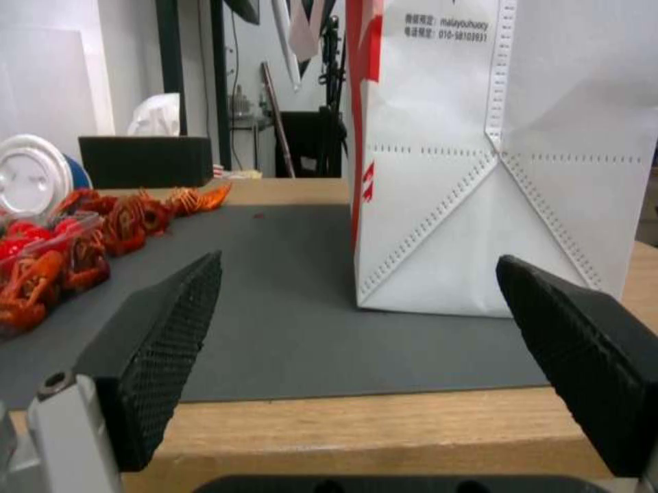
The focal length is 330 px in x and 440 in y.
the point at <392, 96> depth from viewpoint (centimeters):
20.0
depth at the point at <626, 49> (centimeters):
18.3
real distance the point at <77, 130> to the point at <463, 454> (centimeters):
87.3
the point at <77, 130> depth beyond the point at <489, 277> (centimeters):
49.2
